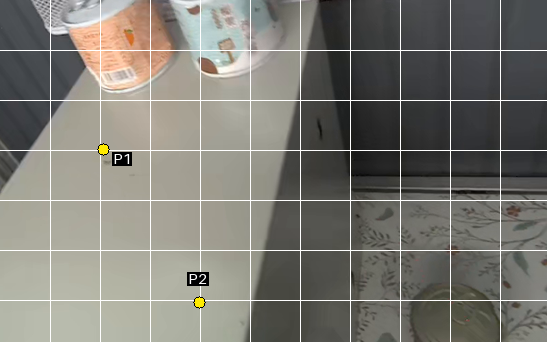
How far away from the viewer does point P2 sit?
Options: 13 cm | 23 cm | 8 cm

23 cm

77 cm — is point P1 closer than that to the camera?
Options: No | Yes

Yes

